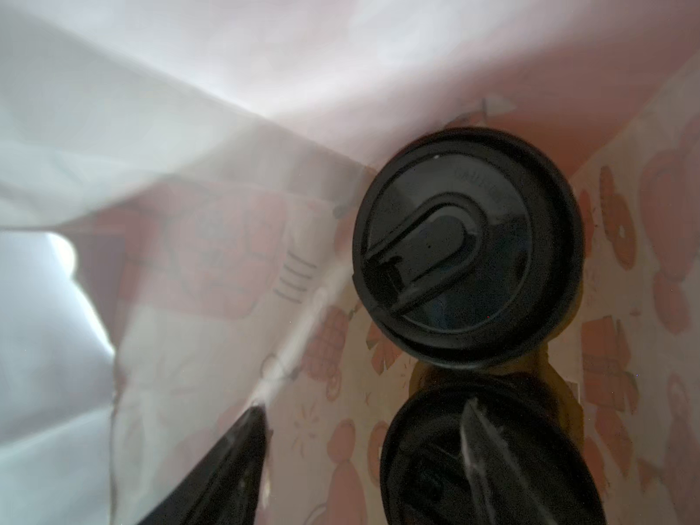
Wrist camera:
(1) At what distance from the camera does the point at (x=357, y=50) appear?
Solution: 6.3 cm.
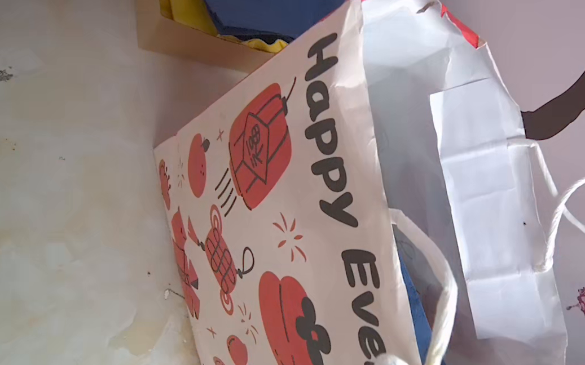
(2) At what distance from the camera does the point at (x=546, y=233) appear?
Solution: 19.5 cm.
